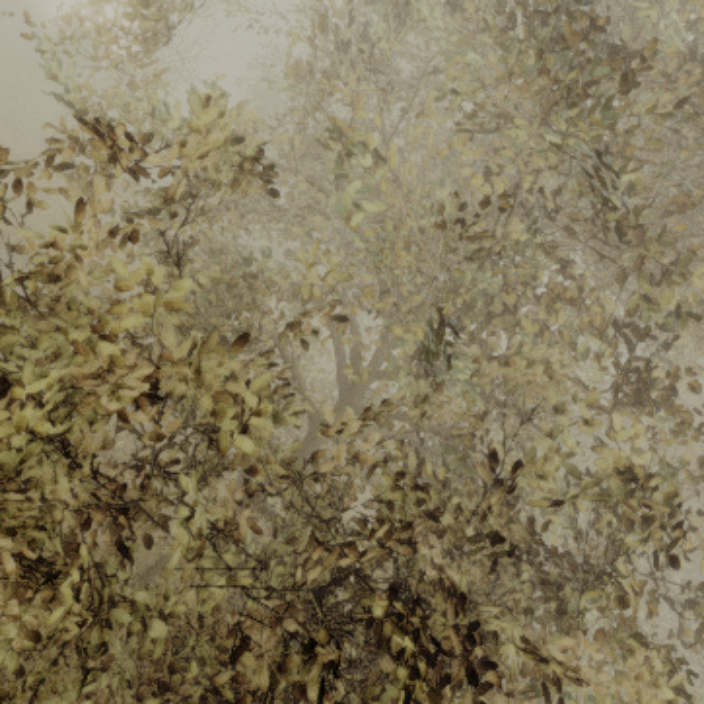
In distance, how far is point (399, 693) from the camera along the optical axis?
3547 millimetres

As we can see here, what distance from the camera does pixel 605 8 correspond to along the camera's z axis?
4.71 m

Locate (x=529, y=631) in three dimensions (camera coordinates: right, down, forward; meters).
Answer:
(1.24, 1.88, 4.64)

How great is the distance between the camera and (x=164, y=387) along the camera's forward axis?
323cm

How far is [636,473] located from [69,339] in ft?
12.1

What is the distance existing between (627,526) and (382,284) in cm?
473

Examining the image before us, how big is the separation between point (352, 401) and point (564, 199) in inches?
157

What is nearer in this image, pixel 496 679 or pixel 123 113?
pixel 496 679

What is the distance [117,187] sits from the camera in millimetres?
20548

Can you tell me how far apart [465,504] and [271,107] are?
1740 cm

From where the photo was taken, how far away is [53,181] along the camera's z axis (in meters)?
18.0

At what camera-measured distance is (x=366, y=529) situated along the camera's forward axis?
4.36 metres

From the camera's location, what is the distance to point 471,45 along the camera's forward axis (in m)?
5.75

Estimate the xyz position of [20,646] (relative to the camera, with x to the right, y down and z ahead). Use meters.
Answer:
(-1.72, 1.48, 3.56)

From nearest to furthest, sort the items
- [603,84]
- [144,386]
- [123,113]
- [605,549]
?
[144,386] < [603,84] < [605,549] < [123,113]

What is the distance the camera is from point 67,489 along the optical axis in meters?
3.55

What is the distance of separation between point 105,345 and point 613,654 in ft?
15.2

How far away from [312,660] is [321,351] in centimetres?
871

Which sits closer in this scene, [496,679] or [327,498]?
[496,679]

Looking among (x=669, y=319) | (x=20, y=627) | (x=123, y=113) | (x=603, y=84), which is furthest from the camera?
(x=123, y=113)

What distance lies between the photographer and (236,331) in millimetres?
6833

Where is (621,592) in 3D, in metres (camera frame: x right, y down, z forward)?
(1.70, 1.46, 4.14)

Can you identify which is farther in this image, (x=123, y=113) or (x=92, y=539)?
(x=123, y=113)
